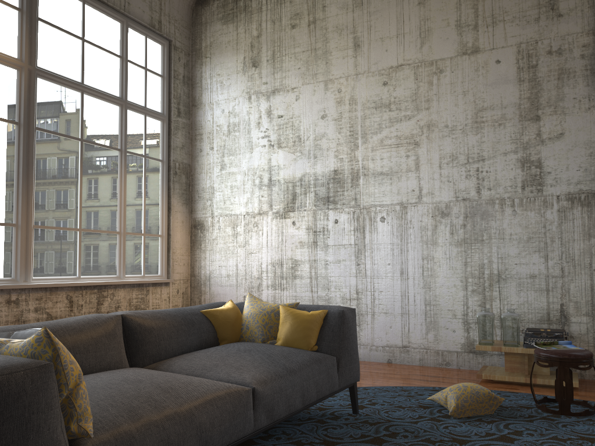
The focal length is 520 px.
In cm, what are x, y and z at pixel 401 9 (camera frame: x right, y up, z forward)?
(125, 275, 616)

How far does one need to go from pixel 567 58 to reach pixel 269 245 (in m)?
4.03

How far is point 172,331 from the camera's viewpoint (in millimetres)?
3408

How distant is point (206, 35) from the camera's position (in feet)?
24.7

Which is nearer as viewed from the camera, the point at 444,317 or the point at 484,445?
the point at 484,445

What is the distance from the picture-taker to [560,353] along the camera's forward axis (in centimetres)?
391

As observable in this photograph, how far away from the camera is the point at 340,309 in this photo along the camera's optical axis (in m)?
3.76

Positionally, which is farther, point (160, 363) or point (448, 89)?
point (448, 89)

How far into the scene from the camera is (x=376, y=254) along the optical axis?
6172 mm

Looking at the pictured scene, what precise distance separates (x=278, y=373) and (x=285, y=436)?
666 millimetres

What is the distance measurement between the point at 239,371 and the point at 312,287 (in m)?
3.67

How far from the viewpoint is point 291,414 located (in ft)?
10.1

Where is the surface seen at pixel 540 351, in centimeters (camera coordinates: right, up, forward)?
(190, -88, 404)

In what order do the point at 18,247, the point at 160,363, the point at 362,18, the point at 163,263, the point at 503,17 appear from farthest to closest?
1. the point at 163,263
2. the point at 362,18
3. the point at 503,17
4. the point at 18,247
5. the point at 160,363

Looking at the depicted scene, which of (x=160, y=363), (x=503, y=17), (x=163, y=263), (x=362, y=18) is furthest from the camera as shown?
(x=163, y=263)

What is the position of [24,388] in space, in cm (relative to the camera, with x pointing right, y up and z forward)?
(-85, -46, 159)

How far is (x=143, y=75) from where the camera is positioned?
6845 mm

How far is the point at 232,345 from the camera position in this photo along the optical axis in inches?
136

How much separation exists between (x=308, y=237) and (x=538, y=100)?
3.03m

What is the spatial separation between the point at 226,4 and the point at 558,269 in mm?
5607

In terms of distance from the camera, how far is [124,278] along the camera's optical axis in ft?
21.0

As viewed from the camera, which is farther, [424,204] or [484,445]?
[424,204]

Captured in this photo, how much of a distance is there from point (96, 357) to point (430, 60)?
16.2 feet
